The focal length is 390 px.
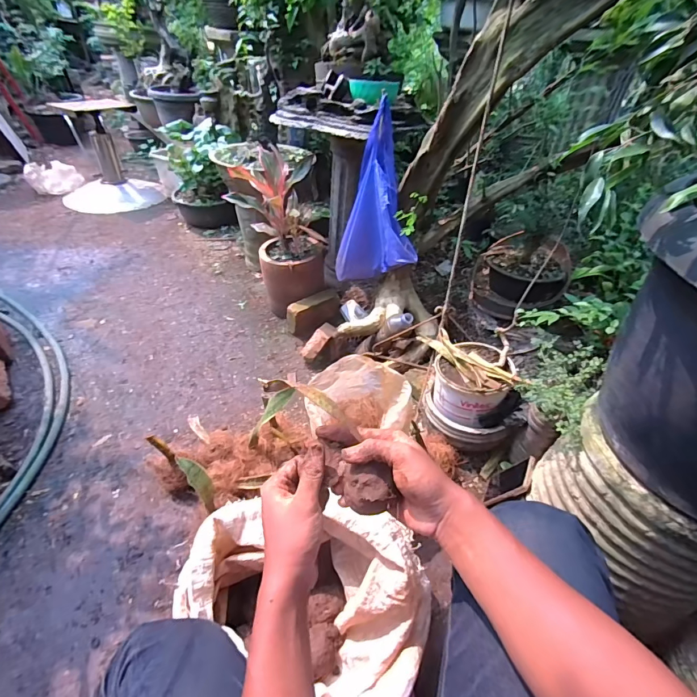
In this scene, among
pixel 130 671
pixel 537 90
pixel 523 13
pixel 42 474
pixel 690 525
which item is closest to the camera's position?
pixel 130 671

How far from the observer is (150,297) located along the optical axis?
60.71 inches

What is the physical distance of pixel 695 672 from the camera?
0.628 m

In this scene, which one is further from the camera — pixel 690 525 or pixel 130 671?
pixel 690 525

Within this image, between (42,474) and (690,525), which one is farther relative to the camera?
(42,474)

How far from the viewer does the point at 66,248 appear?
5.971 ft

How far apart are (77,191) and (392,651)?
2.765 m

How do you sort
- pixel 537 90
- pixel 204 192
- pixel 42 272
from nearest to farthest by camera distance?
pixel 537 90, pixel 42 272, pixel 204 192

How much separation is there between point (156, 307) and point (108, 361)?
31.2 cm

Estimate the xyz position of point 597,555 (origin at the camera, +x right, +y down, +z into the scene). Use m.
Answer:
(0.274, 0.228, 0.429)

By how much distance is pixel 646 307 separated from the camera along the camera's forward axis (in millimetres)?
484

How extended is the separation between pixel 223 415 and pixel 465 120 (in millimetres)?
952

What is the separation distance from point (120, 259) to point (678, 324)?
6.458 feet

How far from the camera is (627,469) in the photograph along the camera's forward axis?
1.805 feet

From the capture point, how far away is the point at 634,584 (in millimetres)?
604

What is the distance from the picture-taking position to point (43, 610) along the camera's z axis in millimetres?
733

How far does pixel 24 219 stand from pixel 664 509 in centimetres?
273.8

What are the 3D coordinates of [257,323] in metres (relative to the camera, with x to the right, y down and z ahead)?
(-0.331, -0.090, 1.425)

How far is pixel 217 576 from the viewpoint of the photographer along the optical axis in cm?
63.7

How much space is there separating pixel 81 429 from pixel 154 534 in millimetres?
401

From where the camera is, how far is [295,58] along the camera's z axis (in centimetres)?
167.3

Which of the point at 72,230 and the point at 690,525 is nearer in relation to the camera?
the point at 690,525

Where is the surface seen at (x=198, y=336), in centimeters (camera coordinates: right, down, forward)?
(-52.2, -4.2, 135.7)
